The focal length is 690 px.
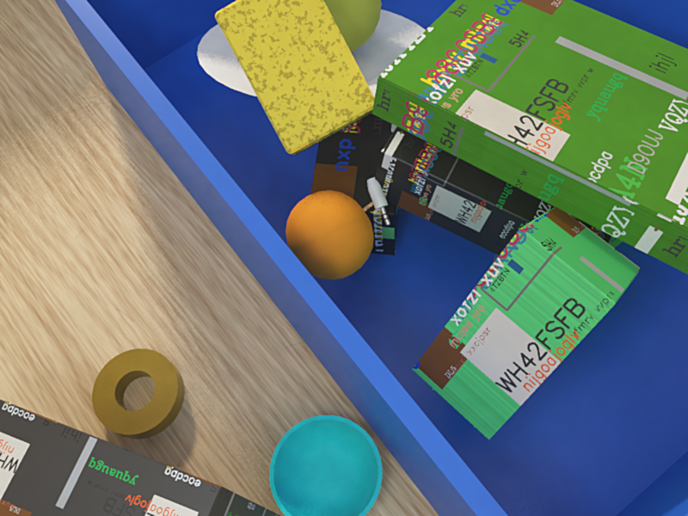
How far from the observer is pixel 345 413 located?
543mm

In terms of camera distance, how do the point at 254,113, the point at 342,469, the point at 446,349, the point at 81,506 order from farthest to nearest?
the point at 254,113 → the point at 342,469 → the point at 446,349 → the point at 81,506

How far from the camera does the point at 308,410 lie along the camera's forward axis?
1.792 ft

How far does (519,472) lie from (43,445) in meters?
0.333

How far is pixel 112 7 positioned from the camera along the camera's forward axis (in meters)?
0.620

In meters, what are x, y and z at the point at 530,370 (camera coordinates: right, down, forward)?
(0.107, 0.064, 0.398)

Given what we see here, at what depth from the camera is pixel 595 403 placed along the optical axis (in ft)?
1.739

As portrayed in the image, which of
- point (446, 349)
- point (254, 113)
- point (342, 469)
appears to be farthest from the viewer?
point (254, 113)

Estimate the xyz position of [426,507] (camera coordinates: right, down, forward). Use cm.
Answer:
(6.1, 18.4, 51.1)

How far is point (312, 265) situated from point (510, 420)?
0.641 feet

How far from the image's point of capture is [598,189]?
40.9cm

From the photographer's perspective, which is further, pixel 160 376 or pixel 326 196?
pixel 160 376

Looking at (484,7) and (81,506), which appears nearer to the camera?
(81,506)

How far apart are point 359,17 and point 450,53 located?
119 mm

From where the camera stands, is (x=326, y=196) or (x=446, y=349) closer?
(x=446, y=349)

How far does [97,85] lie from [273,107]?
0.295 meters

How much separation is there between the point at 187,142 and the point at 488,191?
0.202 meters

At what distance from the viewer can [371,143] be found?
1.810 ft

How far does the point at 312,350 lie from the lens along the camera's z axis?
1.819ft

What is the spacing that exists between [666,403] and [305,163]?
0.359 meters

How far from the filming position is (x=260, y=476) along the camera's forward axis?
0.528 meters

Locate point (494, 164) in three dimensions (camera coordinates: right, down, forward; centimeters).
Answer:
(9.6, -5.9, 44.0)

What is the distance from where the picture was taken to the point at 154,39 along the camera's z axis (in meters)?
0.676
